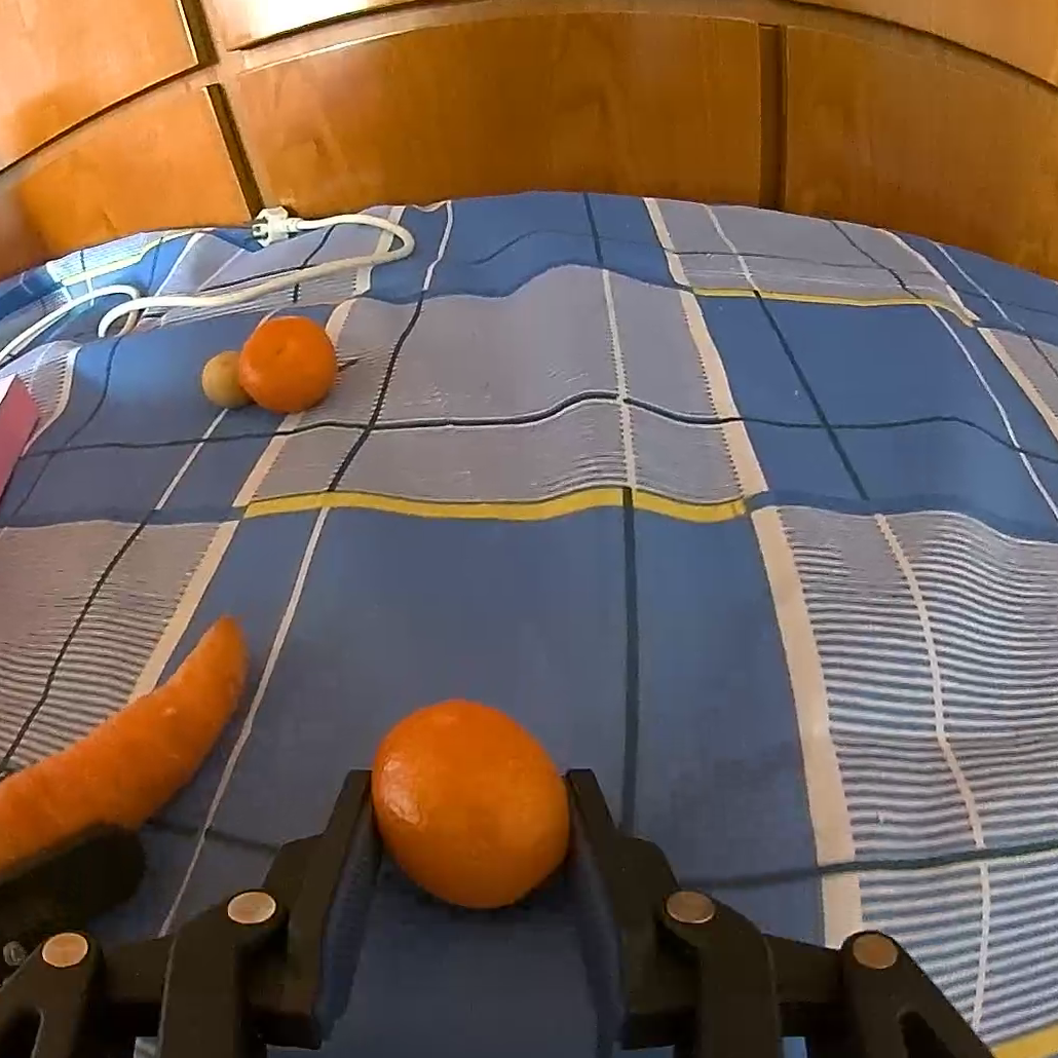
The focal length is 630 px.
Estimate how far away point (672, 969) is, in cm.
6.9
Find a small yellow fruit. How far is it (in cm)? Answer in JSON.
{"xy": [222, 385], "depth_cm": 24.1}
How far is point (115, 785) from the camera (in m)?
0.119
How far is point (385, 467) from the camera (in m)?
0.206
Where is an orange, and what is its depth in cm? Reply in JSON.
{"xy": [467, 793], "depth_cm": 10.0}
